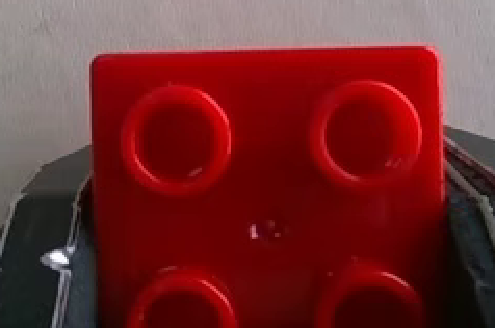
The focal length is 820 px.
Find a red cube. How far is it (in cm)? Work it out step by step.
Pixel: (269, 185)
Edges: (97, 229), (444, 219)
Span in the image = sqrt((444 - 97)^2 + (229 - 219)^2) = 347 px
True span ≈ 3.1 cm
Depth = focal length * true span / span in the image = 820 * 3.1 / 347 = 7.3 cm
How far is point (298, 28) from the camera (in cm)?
12.2
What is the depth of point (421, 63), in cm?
7.5
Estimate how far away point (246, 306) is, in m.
0.072
